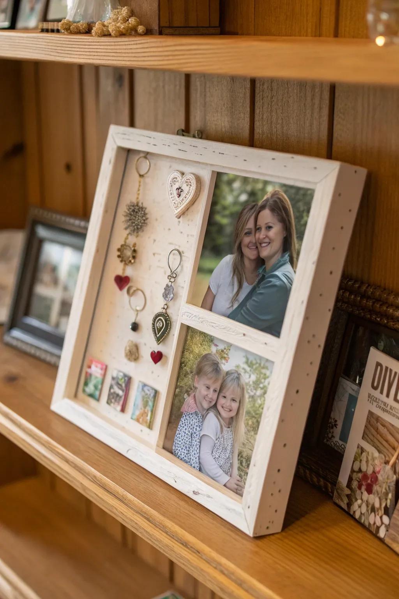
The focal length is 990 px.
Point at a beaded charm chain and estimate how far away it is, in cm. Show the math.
Location: (133, 228)
Endpoints: (120, 290), (146, 154)
Size in pixels = √((146 − 120)² + (290 − 154)²) = 138 px
Physical size ≈ 13.4 cm
Distance = focal length × physical size ÷ size in pixels = 990 × 13.4 ÷ 138 = 96.1 cm
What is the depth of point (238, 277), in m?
0.848
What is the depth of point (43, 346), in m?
1.181
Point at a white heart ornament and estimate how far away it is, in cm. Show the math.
Location: (182, 191)
Endpoints: (177, 218), (187, 172)
Size in pixels = √((187 − 177)² + (218 − 172)²) = 47 px
Physical size ≈ 4.2 cm
Distance = focal length × physical size ÷ size in pixels = 990 × 4.2 ÷ 47 = 88.5 cm
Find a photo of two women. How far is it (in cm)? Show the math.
Location: (251, 250)
Endpoints: (239, 321), (263, 179)
Size in pixels = √((263 − 239)² + (321 − 179)²) = 144 px
Physical size ≈ 12.1 cm
Distance = focal length × physical size ÷ size in pixels = 990 × 12.1 ÷ 144 = 83.2 cm
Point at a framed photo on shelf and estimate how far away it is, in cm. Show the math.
Location: (207, 311)
Endpoints: (195, 500), (219, 144)
Size in pixels = √((219 − 195)² + (500 − 144)²) = 357 px
Physical size ≈ 31.2 cm
Distance = focal length × physical size ÷ size in pixels = 990 × 31.2 ÷ 357 = 86.5 cm
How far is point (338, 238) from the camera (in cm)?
78.0
